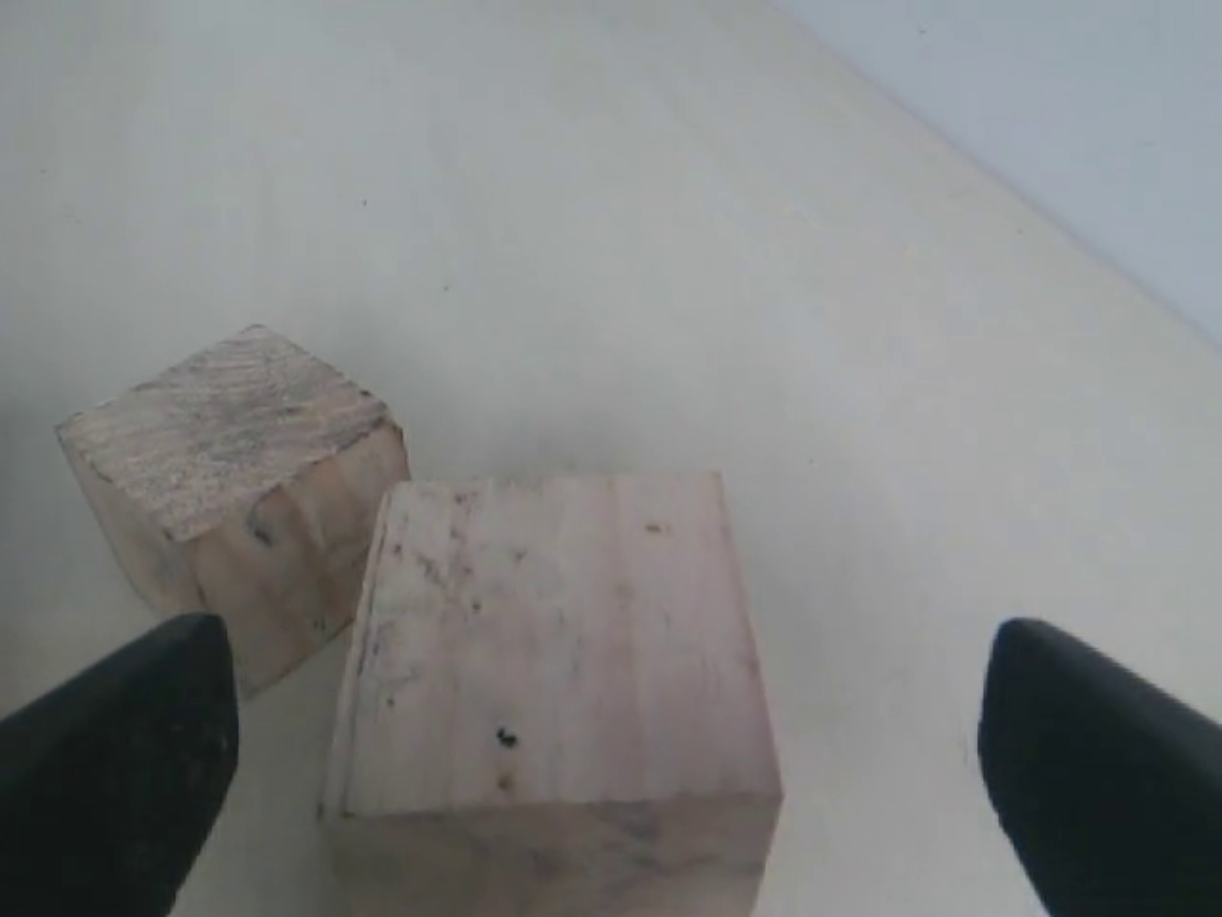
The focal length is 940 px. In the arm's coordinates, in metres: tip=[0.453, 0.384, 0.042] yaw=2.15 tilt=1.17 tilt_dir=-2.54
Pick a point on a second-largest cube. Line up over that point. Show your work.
Second-largest cube: at (556, 652)
Spot straight below the gripper: (606, 722)
Gap right in the image ≈ -0.007 m
Gap up in the image ≈ 0.012 m
Image right, in the arm's axes = (cos(yaw), sin(yaw)) = (cos(2.15), sin(2.15)) = (-0.547, 0.837)
Image up, in the arm's axes = (-sin(yaw), cos(yaw)) = (-0.837, -0.547)
Move = gap right * image right + gap up * image up = -0.007 * (-0.547, 0.837) + 0.012 * (-0.837, -0.547) = (-0.006, -0.012) m
Target = tip + move = (0.453, 0.384) + (-0.006, -0.012) = (0.447, 0.372) m
Distance to move = sqrt((-0.006)^2 + (-0.012)^2) = 0.013 m
Lined up to begin with (within 0.02 m)? 0.013 < 0.02, so yes
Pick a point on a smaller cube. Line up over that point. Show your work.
Smaller cube: at (231, 480)
Spot straight below the gripper: (606, 722)
Gap right in the image ≈ -0.071 m
Gap up in the image ≈ 0.057 m
Image right, in the arm's axes = (cos(yaw), sin(yaw)) = (cos(2.15), sin(2.15)) = (-0.547, 0.837)
Image up, in the arm's axes = (-sin(yaw), cos(yaw)) = (-0.837, -0.547)
Move = gap right * image right + gap up * image up = -0.071 * (-0.547, 0.837) + 0.057 * (-0.837, -0.547) = (-0.009, -0.091) m
Target = tip + move = (0.453, 0.384) + (-0.009, -0.091) = (0.444, 0.293) m
Distance to move = sqrt((-0.009)^2 + (-0.091)^2) = 0.091 m
Lined up to begin with (within 0.02 m)? 0.091 >= 0.02, so no
